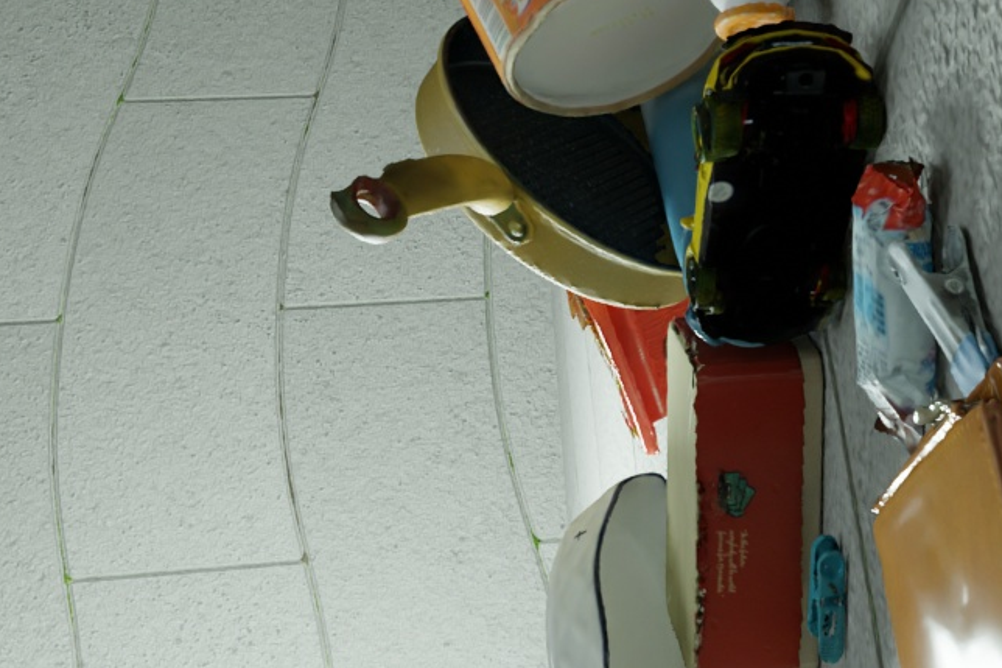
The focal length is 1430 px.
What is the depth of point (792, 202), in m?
0.556
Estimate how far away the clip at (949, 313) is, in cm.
44.9
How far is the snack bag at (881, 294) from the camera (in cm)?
49.2
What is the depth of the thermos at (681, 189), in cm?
71.8
